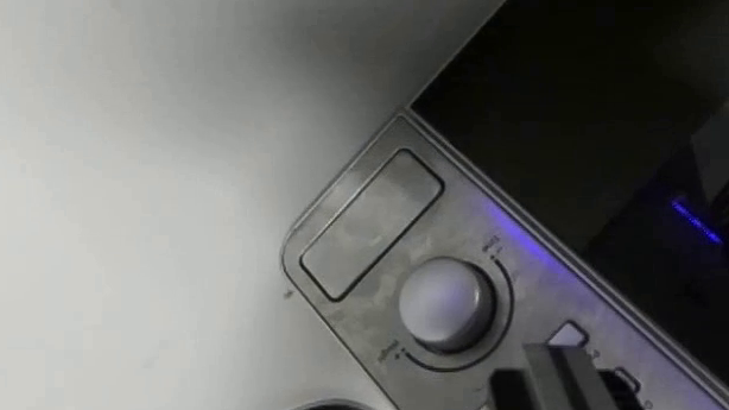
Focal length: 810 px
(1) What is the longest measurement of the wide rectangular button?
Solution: Approx. 5.9 cm.
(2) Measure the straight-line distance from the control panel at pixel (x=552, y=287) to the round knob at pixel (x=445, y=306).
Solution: Approx. 3.5 cm.
